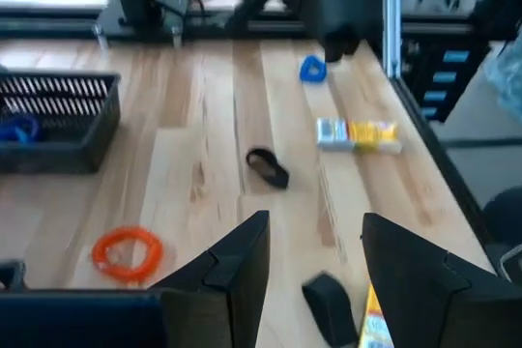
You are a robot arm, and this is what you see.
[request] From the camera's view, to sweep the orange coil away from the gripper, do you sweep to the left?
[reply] Yes
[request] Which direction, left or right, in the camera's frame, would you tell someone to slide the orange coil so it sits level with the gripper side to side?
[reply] Right
